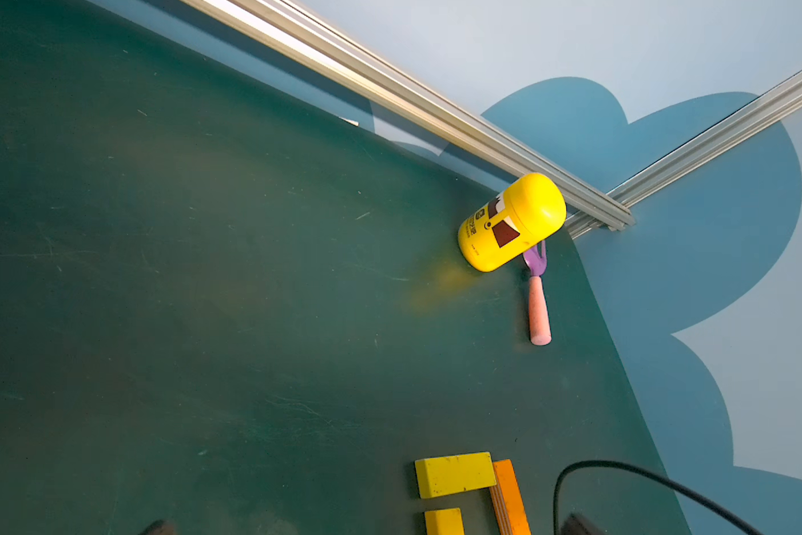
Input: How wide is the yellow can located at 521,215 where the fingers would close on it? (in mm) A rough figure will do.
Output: About 65 mm
